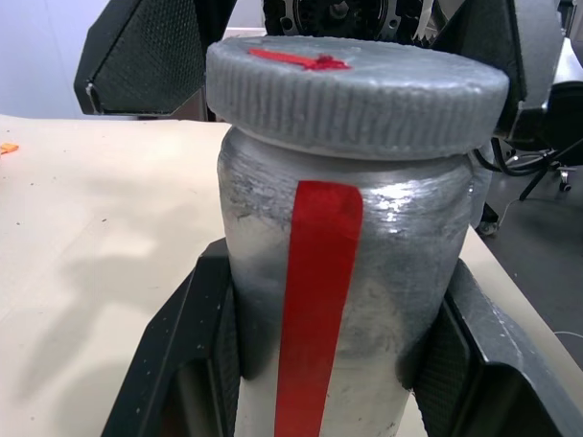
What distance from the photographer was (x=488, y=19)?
0.070 m

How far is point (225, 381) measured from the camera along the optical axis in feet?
0.215

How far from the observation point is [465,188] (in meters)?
0.061

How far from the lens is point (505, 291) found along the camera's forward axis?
1.033ft

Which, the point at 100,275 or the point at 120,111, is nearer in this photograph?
the point at 120,111

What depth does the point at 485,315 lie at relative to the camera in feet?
0.209

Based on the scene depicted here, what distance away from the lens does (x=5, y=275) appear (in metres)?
0.316

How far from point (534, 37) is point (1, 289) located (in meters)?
0.375

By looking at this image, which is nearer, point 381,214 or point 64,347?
point 381,214

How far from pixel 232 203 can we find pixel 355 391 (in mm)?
41

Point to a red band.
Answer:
(314, 309)

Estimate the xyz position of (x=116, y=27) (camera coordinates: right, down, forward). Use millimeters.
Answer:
(-31, -34, 67)

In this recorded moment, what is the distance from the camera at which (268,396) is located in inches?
2.89

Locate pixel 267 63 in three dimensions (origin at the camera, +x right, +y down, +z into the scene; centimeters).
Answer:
(-0.3, -2.2, 5.4)

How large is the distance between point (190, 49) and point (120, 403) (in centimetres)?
7.3

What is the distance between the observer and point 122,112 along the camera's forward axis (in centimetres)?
7.3

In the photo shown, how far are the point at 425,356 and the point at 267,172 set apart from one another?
0.048 m

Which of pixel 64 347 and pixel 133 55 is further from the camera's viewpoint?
pixel 64 347
